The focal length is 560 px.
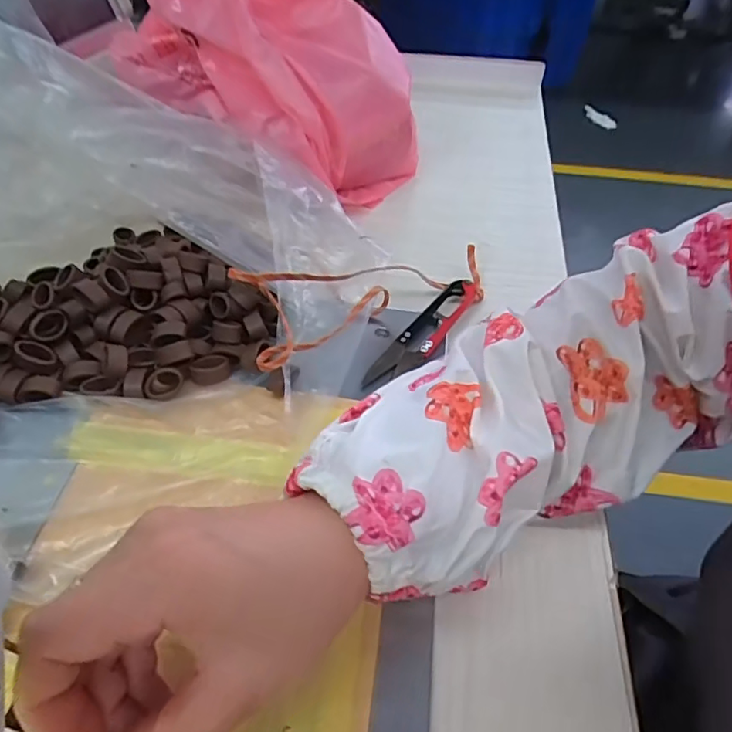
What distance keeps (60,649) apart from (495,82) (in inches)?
23.17

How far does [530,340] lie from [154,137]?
24.8 cm

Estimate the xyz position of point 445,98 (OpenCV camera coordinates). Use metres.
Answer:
(0.078, -0.265, 0.551)

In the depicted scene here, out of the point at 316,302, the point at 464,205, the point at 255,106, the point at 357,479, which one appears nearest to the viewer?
the point at 357,479

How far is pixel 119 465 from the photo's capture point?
0.887 ft

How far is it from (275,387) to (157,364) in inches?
2.58

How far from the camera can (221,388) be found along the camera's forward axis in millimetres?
301

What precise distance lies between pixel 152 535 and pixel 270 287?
17.6 cm

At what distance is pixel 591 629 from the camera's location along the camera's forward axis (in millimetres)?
230

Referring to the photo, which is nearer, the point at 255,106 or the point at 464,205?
the point at 255,106

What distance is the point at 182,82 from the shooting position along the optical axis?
412 mm

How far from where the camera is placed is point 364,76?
0.380m

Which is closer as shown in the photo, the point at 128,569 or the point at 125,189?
the point at 128,569

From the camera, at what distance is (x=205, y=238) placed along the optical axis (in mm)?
324

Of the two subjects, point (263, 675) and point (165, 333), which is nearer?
point (263, 675)

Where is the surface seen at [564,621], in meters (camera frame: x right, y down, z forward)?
(0.082, 0.106, 0.232)

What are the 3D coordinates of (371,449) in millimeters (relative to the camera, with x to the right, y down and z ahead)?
(2, 31, 208)

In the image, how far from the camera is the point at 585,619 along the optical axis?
23.3cm

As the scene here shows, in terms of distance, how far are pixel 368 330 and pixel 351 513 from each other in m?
0.173

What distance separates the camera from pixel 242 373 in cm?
30.5

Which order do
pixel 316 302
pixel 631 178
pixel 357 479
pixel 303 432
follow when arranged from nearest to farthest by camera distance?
pixel 357 479
pixel 303 432
pixel 316 302
pixel 631 178

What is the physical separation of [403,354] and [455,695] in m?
0.171

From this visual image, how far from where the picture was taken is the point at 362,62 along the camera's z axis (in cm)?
38.0
